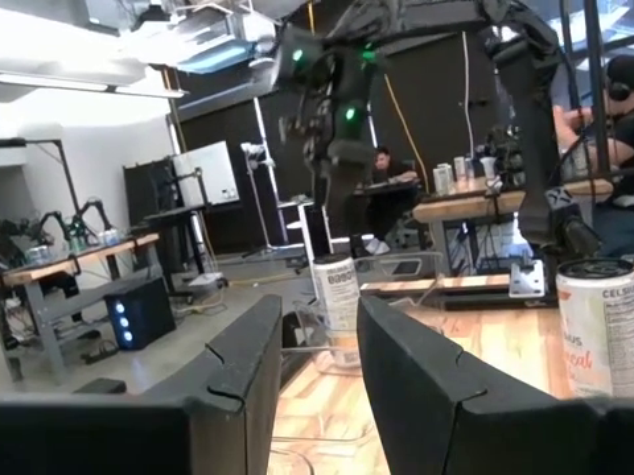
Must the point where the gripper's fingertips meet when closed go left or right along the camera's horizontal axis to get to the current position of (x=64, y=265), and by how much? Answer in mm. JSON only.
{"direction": "left", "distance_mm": 1734}

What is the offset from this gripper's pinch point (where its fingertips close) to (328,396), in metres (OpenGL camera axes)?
(0.012, -0.185, -0.441)

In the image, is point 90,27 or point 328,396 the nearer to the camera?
point 328,396

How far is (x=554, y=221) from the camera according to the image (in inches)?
25.25

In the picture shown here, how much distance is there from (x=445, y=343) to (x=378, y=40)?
0.543 meters

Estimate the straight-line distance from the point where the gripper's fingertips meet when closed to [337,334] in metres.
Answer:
0.500

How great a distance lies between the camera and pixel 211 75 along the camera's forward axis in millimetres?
4983

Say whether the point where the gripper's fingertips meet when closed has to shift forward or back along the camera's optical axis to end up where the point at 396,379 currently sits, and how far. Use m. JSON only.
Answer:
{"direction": "back", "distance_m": 0.030}

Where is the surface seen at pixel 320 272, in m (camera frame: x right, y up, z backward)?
(0.003, -0.048, -0.586)

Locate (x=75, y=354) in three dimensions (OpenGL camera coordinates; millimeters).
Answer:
(-2074, -1007, -3495)

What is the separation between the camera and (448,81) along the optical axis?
3.763 meters

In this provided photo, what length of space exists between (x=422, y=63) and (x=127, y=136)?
3.322m

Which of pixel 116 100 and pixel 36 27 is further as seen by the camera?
pixel 116 100

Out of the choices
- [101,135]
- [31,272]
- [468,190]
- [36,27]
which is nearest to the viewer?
[468,190]

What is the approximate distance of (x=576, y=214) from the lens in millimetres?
644

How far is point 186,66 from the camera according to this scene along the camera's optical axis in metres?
4.772

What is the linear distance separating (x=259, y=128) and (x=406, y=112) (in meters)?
1.752

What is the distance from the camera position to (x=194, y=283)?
4.750m

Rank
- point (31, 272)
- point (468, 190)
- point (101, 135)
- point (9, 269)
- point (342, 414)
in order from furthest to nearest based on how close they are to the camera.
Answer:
1. point (101, 135)
2. point (9, 269)
3. point (31, 272)
4. point (468, 190)
5. point (342, 414)

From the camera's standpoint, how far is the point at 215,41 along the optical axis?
4342 millimetres

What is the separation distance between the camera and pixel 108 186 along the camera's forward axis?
15.463 ft

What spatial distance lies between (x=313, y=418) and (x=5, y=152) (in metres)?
4.645

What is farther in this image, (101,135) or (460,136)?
(101,135)

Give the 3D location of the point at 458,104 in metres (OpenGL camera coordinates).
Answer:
(1.209, 1.138, -3.778)

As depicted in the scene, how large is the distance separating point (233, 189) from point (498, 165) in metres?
3.142

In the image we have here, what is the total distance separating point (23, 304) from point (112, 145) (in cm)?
226.4

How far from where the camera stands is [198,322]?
387.9 centimetres
